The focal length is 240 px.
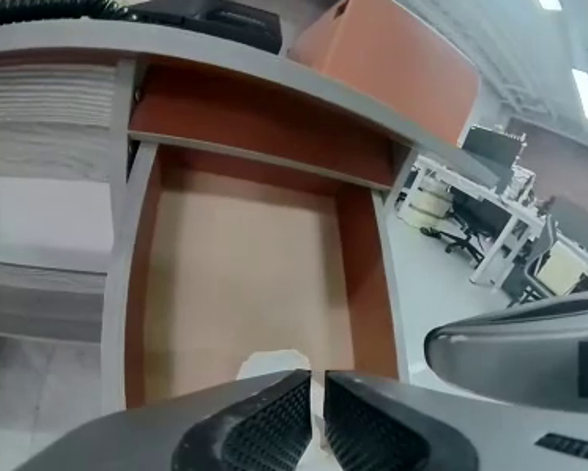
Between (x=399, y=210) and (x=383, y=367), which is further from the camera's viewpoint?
(x=399, y=210)

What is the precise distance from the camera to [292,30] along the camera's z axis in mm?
422

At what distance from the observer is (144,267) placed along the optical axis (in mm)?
150

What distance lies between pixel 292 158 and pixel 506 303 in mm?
2533

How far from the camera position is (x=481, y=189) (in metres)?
1.75

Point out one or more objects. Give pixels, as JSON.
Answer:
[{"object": "desk", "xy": [51, 85]}, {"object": "wad", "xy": [267, 366]}]

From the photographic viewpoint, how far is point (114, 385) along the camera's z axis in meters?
0.09

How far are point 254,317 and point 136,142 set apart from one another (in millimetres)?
156

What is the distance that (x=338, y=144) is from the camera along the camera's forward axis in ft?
0.61

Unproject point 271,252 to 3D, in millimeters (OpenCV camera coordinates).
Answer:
(-20, 16, 214)

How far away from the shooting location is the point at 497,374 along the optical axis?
57 mm

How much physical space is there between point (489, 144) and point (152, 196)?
2619 mm

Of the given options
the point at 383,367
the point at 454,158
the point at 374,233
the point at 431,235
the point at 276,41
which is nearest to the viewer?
the point at 454,158

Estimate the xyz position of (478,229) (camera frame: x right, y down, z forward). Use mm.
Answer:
(1912, -89, 2057)

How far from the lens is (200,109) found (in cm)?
14.2

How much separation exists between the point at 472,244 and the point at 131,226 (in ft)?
10.13

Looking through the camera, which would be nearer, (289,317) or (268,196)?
(289,317)

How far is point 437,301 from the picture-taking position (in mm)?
1440
